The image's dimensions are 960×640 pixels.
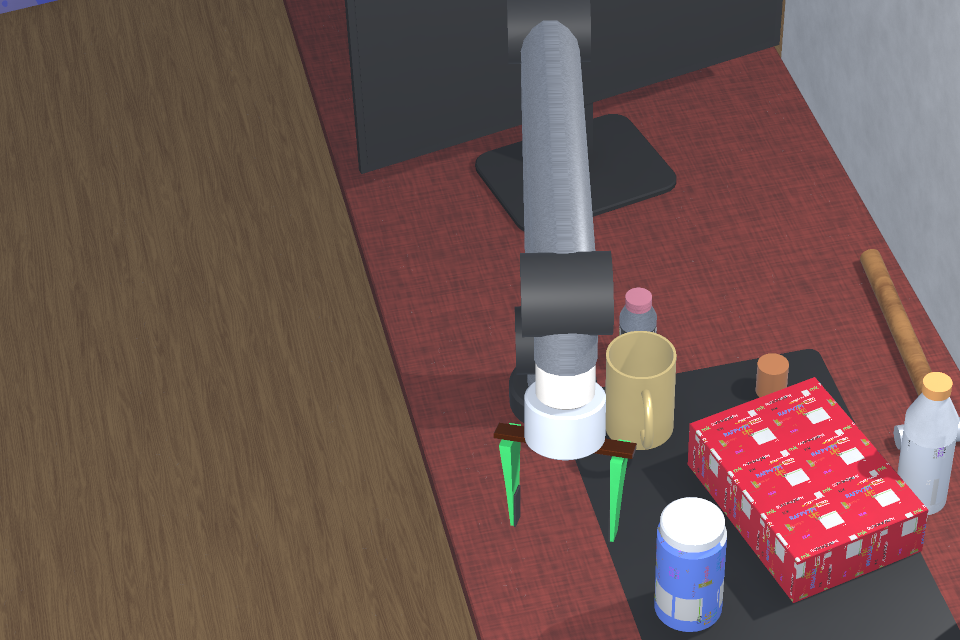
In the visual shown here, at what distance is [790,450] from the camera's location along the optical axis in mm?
2415

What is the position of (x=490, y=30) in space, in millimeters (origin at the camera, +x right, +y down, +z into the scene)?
(12, -340, 2656)

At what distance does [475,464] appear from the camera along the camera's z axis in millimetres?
2505

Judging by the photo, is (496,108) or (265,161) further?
(265,161)

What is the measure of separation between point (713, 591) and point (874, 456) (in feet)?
0.84

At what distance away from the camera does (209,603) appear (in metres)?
3.37

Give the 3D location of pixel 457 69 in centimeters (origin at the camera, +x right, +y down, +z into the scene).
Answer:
(-2.7, -29.6, 267.2)

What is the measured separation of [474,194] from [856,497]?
717 mm

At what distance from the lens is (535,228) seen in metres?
2.08

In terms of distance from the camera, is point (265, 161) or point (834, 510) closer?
point (834, 510)

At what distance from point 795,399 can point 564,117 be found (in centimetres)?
50.5

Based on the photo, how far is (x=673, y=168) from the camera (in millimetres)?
2876

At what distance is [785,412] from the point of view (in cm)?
245.7

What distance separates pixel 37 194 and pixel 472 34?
1.64 metres

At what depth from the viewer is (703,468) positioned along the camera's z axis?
2455mm

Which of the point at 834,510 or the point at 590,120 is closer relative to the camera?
the point at 834,510

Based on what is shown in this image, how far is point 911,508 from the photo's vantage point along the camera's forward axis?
2.35 meters
